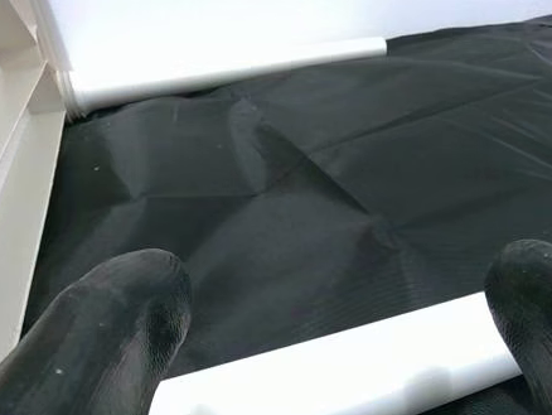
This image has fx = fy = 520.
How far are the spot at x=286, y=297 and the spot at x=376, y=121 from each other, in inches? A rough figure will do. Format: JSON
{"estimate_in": 10}

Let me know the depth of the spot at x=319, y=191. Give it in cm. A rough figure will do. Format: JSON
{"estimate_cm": 39}

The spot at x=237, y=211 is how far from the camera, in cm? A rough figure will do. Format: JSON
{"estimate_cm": 37}

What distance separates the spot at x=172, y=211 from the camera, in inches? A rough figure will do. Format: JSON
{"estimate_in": 15}

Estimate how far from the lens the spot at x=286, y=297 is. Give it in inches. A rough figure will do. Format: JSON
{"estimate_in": 11}

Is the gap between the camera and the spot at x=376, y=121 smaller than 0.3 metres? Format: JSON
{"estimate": false}

